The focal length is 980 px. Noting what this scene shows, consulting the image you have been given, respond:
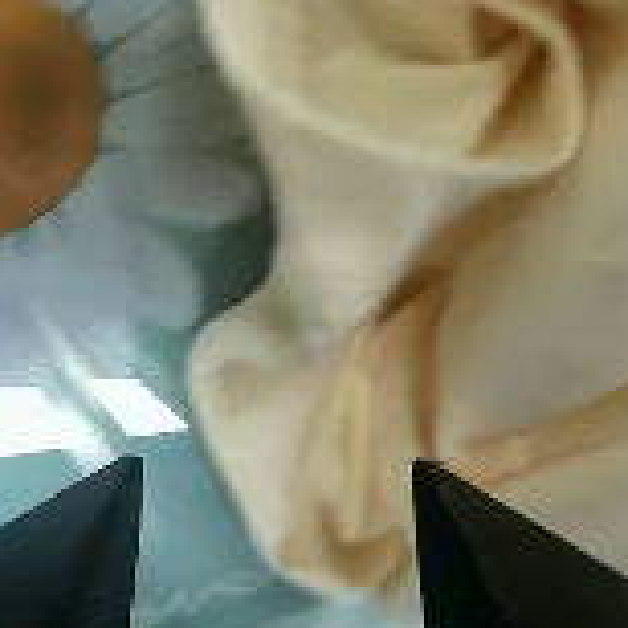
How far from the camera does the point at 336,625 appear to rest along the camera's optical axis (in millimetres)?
297

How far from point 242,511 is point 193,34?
0.121 meters

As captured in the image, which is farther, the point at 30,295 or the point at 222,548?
the point at 222,548

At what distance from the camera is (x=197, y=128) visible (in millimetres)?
187

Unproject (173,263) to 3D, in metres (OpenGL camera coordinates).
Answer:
(-0.028, 0.010, -0.196)

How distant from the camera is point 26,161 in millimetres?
165

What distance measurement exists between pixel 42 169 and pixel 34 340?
0.109 ft

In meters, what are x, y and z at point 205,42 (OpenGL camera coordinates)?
(-0.020, 0.050, -0.181)

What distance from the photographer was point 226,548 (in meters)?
0.248

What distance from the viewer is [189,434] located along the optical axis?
8.68 inches

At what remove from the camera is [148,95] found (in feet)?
0.581

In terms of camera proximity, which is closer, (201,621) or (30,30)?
(30,30)

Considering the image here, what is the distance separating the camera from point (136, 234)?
0.186m

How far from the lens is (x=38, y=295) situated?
0.583 ft

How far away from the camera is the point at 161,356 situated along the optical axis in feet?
0.671

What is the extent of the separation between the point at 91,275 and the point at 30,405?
0.092 feet

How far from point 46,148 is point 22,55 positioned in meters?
0.016

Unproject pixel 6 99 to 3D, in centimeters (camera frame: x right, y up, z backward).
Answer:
(-5.0, 3.5, -15.8)

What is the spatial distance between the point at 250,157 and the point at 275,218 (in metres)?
0.017
